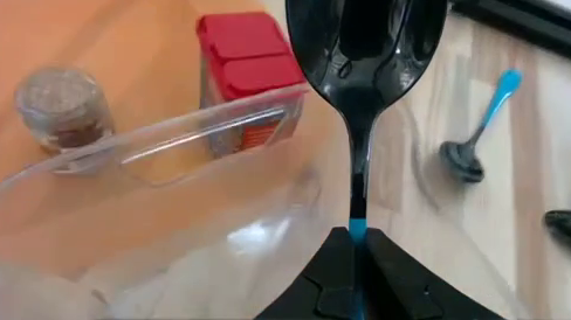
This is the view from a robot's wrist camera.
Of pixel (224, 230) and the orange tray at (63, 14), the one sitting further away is the orange tray at (63, 14).
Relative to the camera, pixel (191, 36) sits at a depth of 33.1 centimeters.
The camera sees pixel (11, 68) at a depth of 28.2 centimeters.
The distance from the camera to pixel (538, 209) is 29.2 centimeters.
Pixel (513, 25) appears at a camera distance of 42.7 centimeters.
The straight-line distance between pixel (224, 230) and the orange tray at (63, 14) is 22.2 centimeters.
